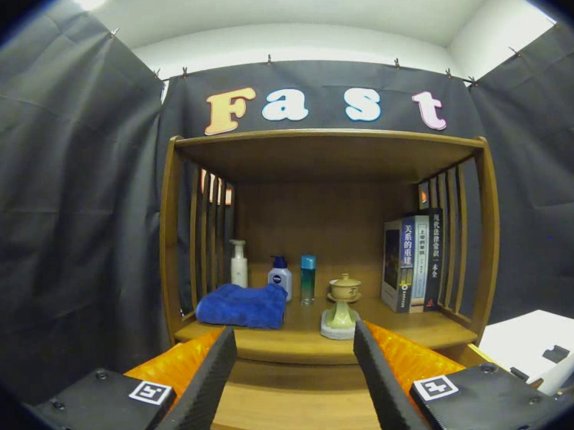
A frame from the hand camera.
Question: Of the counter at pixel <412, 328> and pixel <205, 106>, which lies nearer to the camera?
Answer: counter at pixel <412, 328>

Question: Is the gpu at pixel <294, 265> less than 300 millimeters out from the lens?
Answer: gpu not found

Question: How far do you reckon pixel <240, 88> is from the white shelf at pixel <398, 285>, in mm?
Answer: not found

